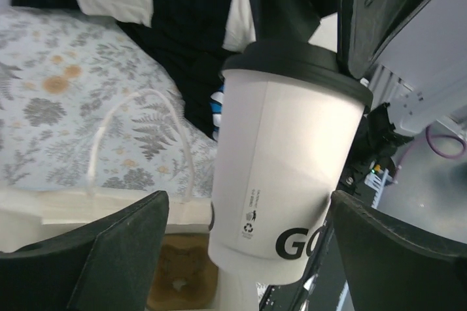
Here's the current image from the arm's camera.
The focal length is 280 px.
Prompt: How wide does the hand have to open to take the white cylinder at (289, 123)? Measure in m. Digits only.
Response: 0.064

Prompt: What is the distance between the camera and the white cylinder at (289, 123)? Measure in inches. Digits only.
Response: 5.2

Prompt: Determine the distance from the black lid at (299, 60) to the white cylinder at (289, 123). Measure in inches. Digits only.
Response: 1.2

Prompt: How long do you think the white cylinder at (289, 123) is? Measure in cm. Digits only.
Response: 10.5

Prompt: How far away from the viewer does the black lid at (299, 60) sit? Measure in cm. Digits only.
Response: 13.0

